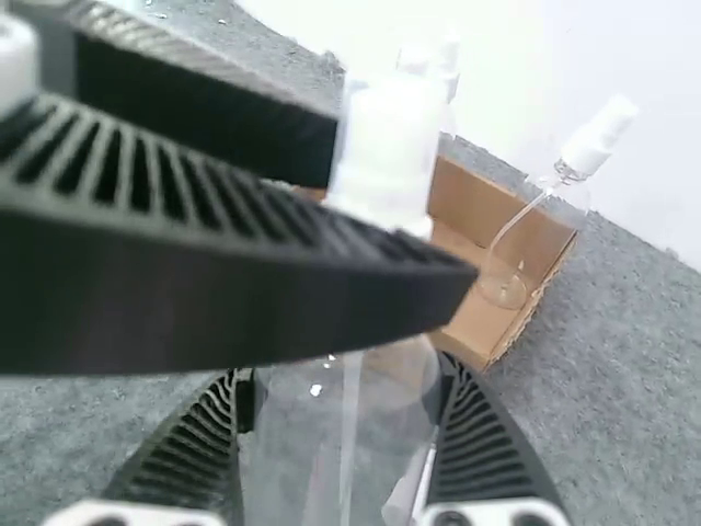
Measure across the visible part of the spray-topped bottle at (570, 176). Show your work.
Real size ≈ 15.4 cm
Opposite edges: (494, 303), (621, 95)
Size in the image = √((621 - 494)² + (303 - 95)²) = 244 px
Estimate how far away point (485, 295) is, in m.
0.355
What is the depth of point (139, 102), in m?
0.089
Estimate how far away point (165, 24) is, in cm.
57.8
